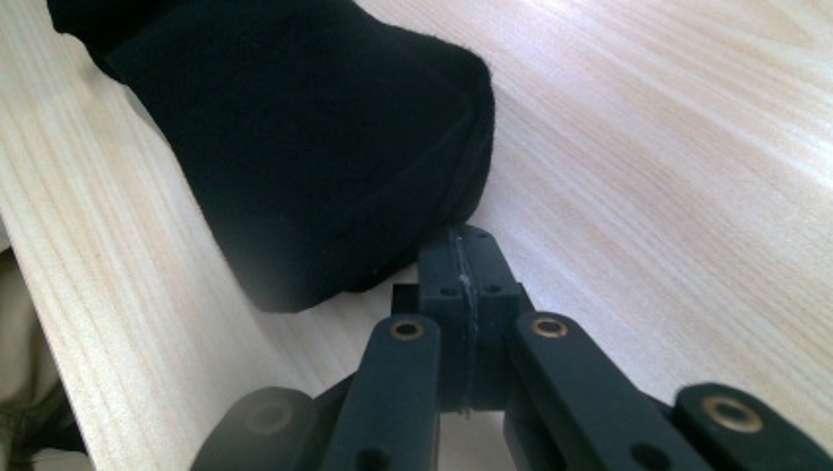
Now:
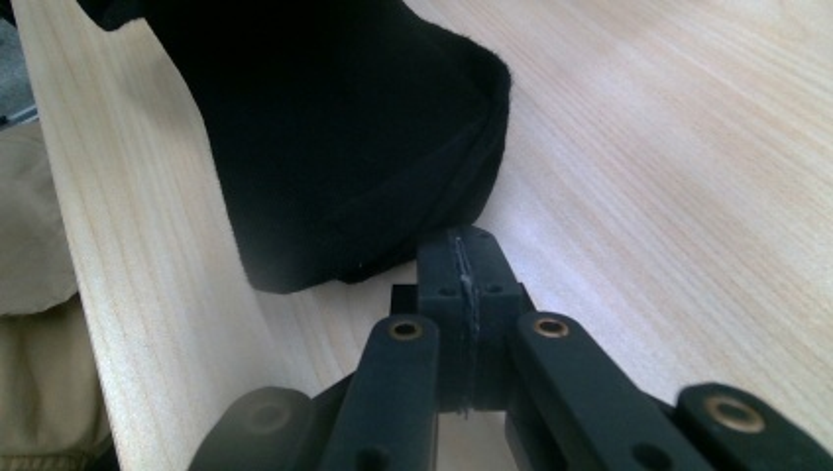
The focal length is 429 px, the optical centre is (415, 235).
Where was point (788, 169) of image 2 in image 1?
[560, 23]
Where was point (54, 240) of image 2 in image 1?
out of view
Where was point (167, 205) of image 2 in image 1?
[67, 104]
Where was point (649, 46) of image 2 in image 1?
out of view
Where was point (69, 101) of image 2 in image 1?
out of view
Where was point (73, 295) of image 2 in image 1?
[3, 255]
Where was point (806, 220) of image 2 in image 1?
[568, 54]
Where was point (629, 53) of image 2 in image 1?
out of view
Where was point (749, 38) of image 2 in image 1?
out of view
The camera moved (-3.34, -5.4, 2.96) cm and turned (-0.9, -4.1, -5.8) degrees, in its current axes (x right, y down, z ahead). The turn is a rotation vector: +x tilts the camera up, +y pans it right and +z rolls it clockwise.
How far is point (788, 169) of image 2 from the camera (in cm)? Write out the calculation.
Same point in image 1: (560, 23)
Lens distortion: small
With the camera's turn undone = (560, 23) rotated by (0.9, 4.1, 5.8) degrees = (618, 26)
Disparity in x = 618 - 788 = -170 px
Pixels from centre = 618 - 415 = 203 px
Depth = (focal length × move right - pixels from centre × move ahead) / disparity = (429 × (-3.34) - 203 × 2.96) / (-170) = (-1432.86 - 600.88) / (-170) = -2033.74 / (-170) = 12.0 cm
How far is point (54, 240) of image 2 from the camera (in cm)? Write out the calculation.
Same point in image 1: out of view, so can't triangulate
Depth ≈ 26.9 cm
